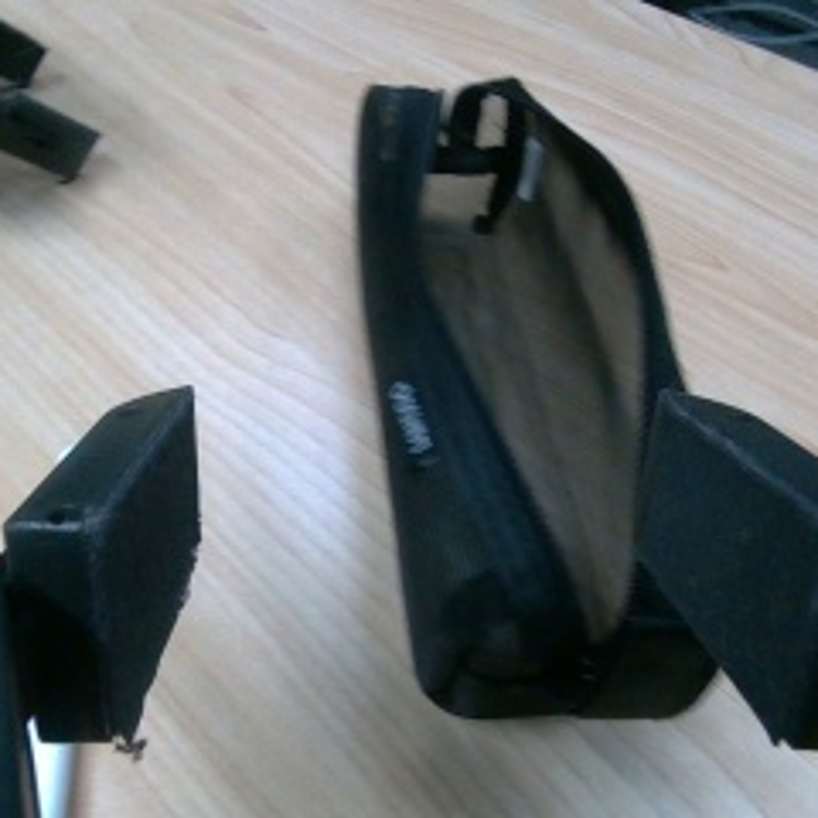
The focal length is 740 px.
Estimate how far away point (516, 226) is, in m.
0.294
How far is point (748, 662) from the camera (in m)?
0.079
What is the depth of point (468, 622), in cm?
14.9
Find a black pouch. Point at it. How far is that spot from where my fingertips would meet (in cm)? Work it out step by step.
Where the fingertips would meet: at (405, 451), depth ≈ 11.2 cm
Black pouch: at (526, 366), depth ≈ 26.3 cm
Ahead = object depth - fingertip depth = 26.3 - 11.2 = 15.1 cm
Right of the fingertips ≈ 5.5 cm
Down from the fingertips ≈ -2.1 cm
Straight-line distance = sqrt(ahead^2 + right^2 + down^2) = sqrt(15.1^2 + 5.5^2 + (-2.1)^2) = 16.2 cm
